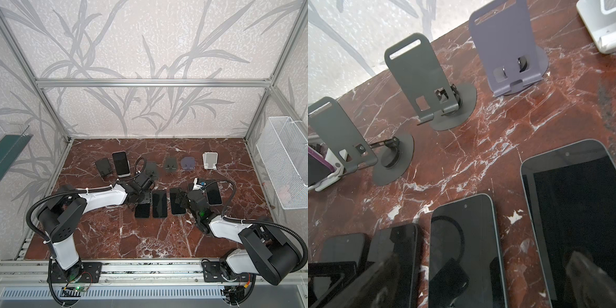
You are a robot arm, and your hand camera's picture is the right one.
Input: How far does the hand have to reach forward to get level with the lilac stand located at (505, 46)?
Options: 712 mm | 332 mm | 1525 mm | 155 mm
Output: 155 mm
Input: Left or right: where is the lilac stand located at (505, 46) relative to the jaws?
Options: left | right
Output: right
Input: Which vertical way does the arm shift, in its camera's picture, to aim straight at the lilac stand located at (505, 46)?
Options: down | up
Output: up
